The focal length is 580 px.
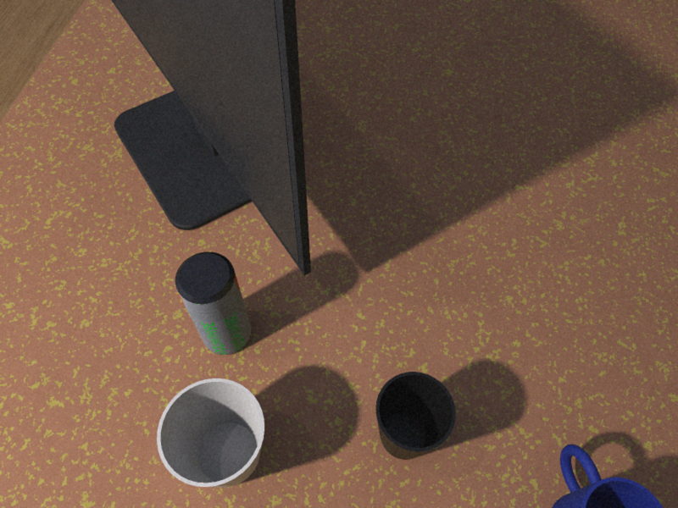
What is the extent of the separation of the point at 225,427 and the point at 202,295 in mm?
154

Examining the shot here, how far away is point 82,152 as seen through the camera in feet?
2.473

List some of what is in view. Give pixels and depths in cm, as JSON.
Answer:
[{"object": "can", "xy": [214, 301], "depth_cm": 50.5}, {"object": "monitor", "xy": [232, 106], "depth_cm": 50.6}, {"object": "cup", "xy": [414, 414], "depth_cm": 58.2}, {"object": "mug", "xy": [604, 494], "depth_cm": 52.4}]

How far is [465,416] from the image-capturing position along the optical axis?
586mm

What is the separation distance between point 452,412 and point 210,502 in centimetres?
24.4

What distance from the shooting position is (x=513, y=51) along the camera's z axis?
86.4cm

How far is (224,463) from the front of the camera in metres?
0.556

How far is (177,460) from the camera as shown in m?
0.501

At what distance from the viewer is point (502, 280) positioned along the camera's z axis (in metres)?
0.666

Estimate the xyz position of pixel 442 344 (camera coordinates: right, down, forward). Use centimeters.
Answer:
(11.3, 9.8, 62.6)

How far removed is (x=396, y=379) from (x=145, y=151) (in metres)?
0.450

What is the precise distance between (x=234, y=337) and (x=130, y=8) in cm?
42.6

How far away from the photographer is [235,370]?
1.993 feet

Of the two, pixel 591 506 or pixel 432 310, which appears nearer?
pixel 591 506

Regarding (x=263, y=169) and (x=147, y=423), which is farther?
(x=147, y=423)

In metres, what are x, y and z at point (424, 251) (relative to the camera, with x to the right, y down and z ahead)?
(0.101, -0.003, 0.684)

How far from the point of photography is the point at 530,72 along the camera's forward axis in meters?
0.842

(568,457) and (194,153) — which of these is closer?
(568,457)
